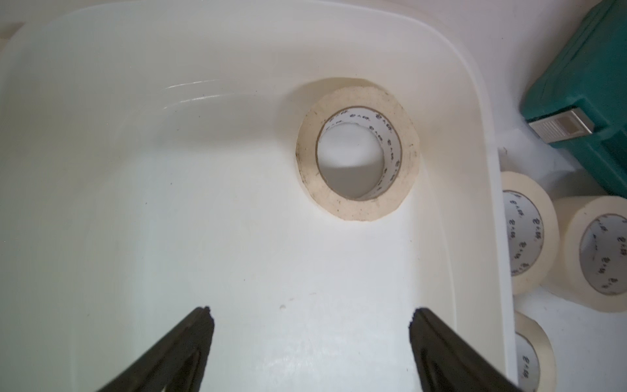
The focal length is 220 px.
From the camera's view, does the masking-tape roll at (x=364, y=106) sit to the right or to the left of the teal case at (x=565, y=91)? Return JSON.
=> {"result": "left"}
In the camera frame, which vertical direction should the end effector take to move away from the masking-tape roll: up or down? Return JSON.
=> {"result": "down"}
